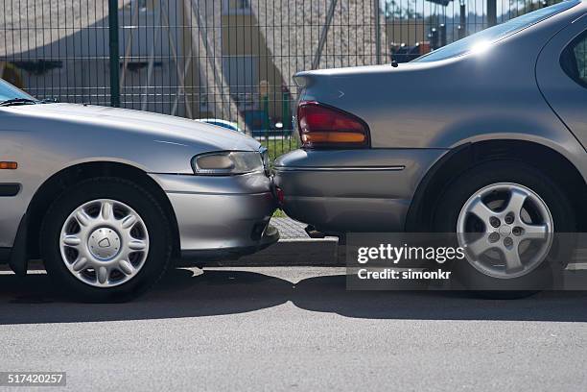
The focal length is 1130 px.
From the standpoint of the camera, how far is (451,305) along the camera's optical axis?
20.3ft

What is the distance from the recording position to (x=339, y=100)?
6.20 m

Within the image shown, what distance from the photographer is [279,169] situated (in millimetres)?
6449

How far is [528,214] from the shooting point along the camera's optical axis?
6168 mm

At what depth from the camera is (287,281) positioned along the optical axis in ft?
23.3

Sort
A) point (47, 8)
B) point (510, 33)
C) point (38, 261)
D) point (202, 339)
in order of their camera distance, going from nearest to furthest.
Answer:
point (202, 339)
point (510, 33)
point (38, 261)
point (47, 8)

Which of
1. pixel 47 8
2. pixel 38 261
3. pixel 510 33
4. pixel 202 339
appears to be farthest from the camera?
pixel 47 8

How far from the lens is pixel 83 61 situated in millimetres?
11656

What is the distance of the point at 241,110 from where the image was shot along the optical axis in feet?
39.5

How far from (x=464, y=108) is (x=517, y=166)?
43 cm

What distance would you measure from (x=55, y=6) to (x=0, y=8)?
61 centimetres

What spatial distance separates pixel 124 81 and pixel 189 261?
6066 millimetres

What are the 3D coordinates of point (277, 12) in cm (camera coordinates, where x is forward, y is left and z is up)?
(1195, 17, 193)

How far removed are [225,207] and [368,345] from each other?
142 cm

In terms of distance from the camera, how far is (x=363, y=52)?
11430 millimetres

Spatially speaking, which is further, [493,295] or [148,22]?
[148,22]

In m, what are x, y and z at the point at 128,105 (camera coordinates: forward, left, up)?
(11.29, 1.65, 0.90)

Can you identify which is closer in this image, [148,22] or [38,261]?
[38,261]

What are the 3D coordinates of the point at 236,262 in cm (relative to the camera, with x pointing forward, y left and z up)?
(780, 39, -46)

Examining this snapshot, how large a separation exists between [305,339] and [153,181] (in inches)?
58.3

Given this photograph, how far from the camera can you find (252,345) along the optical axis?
17.1 feet

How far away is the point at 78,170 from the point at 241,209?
37.2 inches

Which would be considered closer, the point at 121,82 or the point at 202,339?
the point at 202,339
